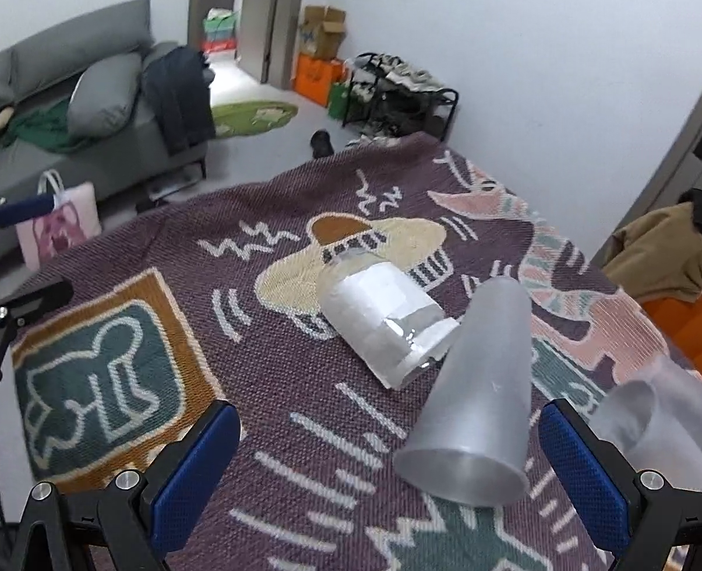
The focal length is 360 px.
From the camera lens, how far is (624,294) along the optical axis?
0.328 meters

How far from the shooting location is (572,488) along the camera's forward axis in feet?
0.234

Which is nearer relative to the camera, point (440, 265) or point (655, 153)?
point (440, 265)

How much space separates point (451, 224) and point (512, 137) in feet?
4.715

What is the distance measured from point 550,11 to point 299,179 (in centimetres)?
156.5

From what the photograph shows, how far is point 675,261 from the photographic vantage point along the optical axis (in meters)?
0.620

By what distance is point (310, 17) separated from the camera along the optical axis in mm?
1977

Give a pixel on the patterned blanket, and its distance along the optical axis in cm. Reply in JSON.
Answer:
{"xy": [278, 489], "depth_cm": 20.8}

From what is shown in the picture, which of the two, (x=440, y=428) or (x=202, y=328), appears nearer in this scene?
(x=440, y=428)

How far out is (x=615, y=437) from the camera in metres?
0.218

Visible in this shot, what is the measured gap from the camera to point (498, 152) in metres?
1.620

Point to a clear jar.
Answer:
(382, 321)

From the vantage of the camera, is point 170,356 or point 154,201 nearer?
point 170,356

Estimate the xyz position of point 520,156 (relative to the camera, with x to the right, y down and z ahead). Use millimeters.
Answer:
(811, -644, 1532)

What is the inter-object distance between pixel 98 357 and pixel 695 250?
1106 mm

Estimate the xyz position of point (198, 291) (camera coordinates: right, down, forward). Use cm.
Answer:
(-13.7, 0.5, 30.0)

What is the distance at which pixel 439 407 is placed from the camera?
201 mm

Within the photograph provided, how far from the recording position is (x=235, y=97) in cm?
230.2

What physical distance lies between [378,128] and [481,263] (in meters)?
1.769
